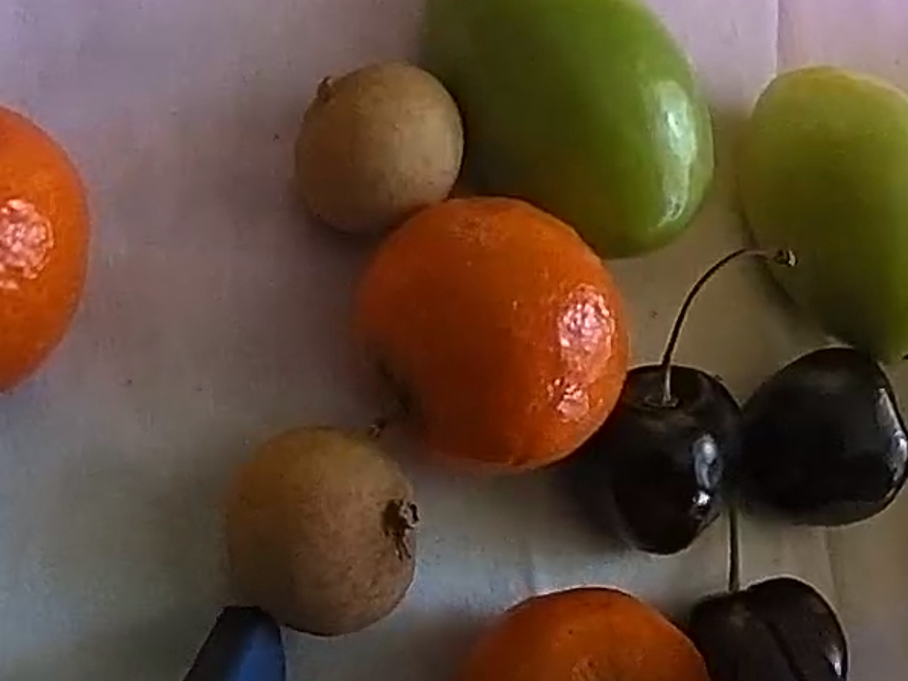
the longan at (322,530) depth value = 10.9 cm
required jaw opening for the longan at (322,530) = 2.4 cm
